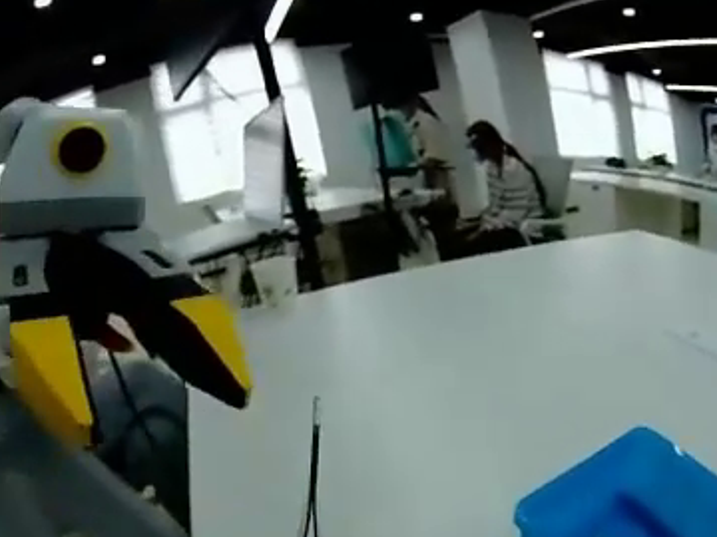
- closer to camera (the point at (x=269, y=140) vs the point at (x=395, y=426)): point at (x=395, y=426)
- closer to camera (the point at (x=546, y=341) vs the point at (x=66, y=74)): point at (x=546, y=341)
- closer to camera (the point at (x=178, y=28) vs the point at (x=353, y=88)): point at (x=178, y=28)
